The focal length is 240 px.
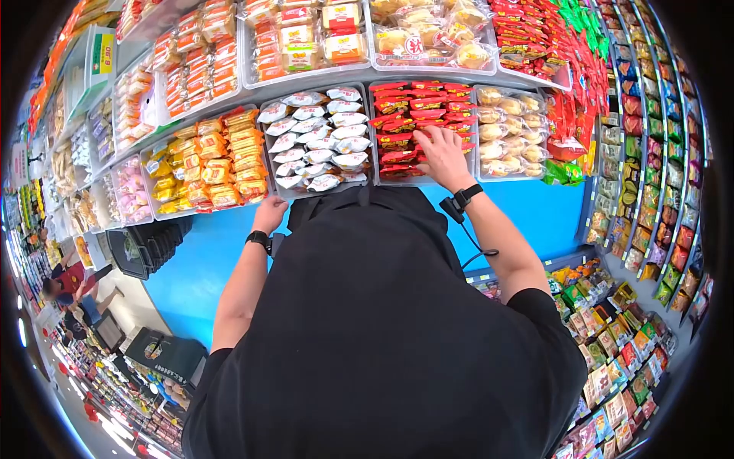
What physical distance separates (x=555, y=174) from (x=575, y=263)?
205.7 centimetres

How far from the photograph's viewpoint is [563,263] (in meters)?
1.74

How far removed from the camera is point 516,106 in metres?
0.53

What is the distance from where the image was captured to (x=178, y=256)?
178.5 centimetres

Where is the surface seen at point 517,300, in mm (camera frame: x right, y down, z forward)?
(248, 128, 295)

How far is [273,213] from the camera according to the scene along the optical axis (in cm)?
58.7

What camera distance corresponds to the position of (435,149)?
50.0 centimetres

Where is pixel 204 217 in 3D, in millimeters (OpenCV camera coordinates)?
(-1278, -20, 1611)

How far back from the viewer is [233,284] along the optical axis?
40.9 centimetres

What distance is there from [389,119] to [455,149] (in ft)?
0.60

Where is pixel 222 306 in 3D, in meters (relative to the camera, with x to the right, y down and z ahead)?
(-0.264, 0.165, 0.369)

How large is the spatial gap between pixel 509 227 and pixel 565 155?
0.51 meters

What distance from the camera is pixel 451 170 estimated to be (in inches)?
19.24

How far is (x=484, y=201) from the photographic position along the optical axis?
0.45m

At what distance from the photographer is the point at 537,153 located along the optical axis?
1.905ft

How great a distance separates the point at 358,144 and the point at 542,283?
0.54 m
